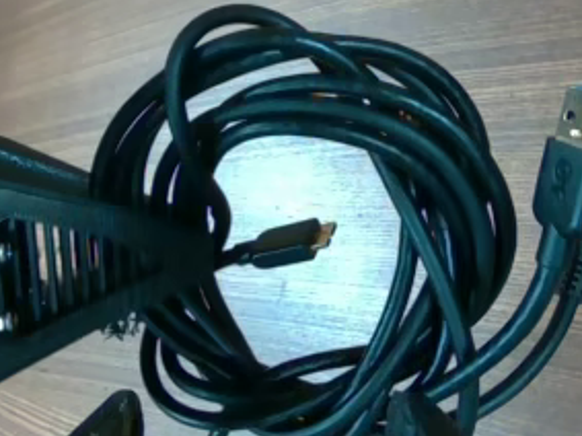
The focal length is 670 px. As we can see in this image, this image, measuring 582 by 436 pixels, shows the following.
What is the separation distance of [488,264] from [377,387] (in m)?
0.046

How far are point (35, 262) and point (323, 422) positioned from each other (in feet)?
0.309

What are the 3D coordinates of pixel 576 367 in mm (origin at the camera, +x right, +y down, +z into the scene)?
(148, 77, 353)

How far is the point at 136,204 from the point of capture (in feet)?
0.661

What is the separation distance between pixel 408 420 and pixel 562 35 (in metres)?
0.352

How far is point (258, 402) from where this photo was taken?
0.682 feet

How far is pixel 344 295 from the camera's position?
0.439 metres

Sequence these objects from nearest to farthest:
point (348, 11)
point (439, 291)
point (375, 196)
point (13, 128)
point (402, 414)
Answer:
point (402, 414)
point (439, 291)
point (375, 196)
point (348, 11)
point (13, 128)

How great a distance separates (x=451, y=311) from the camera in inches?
7.07

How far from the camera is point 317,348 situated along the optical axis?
44.4 centimetres

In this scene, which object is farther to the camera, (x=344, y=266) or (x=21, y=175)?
(x=344, y=266)

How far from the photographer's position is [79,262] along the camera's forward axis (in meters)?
0.195

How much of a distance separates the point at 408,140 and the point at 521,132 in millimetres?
235

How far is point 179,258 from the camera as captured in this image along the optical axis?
0.663ft

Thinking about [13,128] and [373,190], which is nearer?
[373,190]

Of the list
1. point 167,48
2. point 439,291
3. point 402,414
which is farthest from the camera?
point 167,48

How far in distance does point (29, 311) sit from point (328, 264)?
10.92 inches

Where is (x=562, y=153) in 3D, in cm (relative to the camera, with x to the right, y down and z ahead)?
(5.9, -1.4, 14.5)

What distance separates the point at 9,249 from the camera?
0.185 m

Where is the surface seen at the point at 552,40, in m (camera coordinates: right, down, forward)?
(0.151, -0.104, 0.385)

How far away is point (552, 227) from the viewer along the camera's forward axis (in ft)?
0.491

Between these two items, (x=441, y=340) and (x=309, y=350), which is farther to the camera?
(x=309, y=350)
